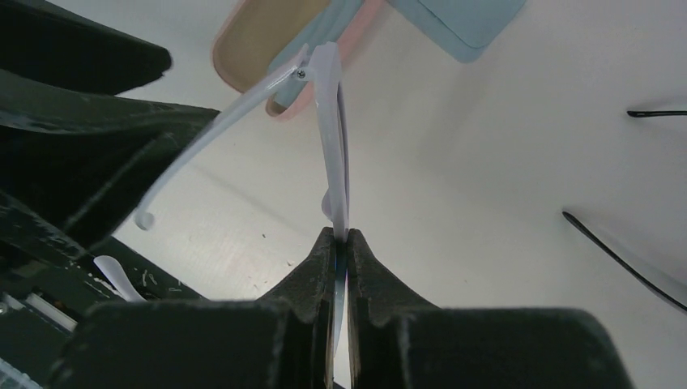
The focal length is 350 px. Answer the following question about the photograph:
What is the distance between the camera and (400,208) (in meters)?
0.302

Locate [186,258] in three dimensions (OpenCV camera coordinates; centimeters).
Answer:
(-14.8, 5.8, 32.0)

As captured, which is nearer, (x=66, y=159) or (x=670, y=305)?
(x=66, y=159)

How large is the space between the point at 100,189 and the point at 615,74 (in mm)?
363

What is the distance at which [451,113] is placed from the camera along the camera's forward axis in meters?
0.297

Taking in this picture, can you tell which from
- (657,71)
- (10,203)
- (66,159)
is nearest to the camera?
(10,203)

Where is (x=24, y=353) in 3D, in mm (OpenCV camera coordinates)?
(-306, 151, 328)

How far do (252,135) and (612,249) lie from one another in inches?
12.70

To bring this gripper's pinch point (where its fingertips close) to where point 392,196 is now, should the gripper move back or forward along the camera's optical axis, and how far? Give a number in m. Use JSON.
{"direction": "forward", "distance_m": 0.153}

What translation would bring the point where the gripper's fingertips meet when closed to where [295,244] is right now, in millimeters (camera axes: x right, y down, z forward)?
(-44, 27, 162)

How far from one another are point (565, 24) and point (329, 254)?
30.5cm

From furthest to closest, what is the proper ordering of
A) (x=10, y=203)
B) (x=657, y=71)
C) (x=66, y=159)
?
(x=657, y=71) > (x=66, y=159) > (x=10, y=203)

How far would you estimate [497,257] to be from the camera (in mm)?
296

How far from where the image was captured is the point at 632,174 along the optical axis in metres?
0.284

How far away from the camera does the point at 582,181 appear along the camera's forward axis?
0.946 feet

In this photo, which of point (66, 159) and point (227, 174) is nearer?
point (66, 159)

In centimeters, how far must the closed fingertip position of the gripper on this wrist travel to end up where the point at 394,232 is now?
16.1

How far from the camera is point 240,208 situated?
1.034 ft

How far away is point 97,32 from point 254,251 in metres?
0.212

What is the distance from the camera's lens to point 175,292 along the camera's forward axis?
324 mm

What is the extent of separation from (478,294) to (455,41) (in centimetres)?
21.7

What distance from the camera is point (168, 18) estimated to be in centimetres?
31.8

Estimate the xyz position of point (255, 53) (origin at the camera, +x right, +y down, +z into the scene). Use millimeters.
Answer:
(-76, -118, 289)

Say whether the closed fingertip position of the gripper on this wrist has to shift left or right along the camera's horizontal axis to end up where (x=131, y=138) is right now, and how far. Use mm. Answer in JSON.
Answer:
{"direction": "left", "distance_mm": 76}

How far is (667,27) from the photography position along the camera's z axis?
0.281 m

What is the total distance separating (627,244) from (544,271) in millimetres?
70
